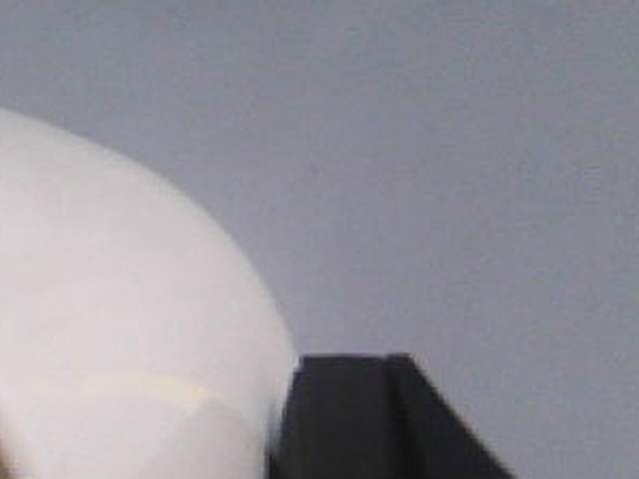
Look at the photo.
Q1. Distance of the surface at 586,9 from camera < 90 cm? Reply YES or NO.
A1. NO

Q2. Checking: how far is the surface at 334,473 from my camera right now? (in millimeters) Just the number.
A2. 99

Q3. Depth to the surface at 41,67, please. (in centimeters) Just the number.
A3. 199

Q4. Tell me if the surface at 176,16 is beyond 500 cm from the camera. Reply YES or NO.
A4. NO

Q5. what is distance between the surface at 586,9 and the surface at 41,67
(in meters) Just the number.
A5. 1.01

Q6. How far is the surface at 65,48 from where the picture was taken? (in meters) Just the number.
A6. 2.02

